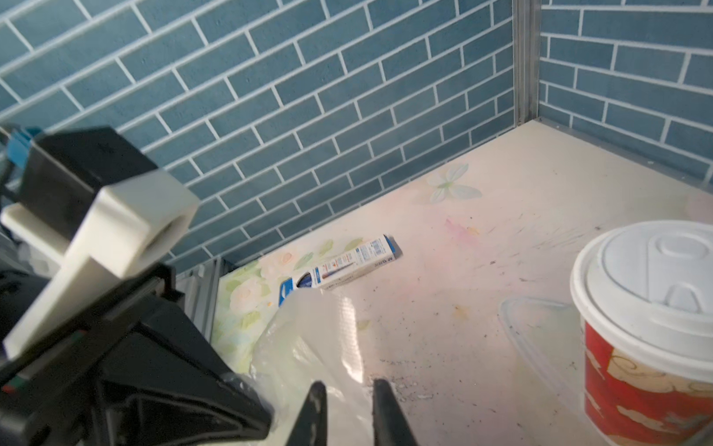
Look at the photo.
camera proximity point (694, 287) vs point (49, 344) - Point (49, 344)
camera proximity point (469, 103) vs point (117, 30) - Point (117, 30)
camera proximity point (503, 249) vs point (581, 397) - Point (581, 397)
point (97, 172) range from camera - 96 mm
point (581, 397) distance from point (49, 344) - 393 mm
